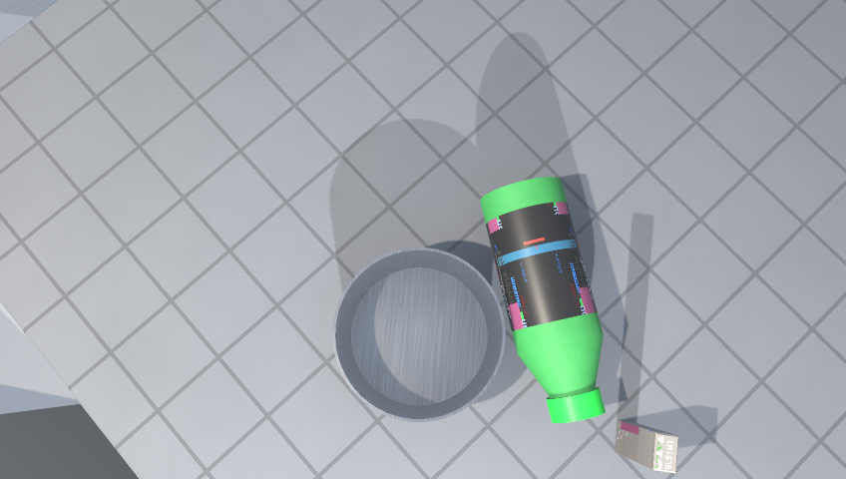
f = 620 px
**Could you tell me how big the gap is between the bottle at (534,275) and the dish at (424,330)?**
About 0.3 in

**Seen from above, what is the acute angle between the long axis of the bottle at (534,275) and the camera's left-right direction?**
About 78°

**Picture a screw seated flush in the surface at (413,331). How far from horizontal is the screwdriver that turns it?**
About 90°

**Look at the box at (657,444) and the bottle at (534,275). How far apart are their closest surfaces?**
About 0.6 in

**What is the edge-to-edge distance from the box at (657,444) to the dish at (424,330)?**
About 3.2 in

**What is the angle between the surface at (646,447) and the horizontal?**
About 90°

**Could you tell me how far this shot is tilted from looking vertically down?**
About 11°

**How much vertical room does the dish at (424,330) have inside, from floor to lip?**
About 1.4 in

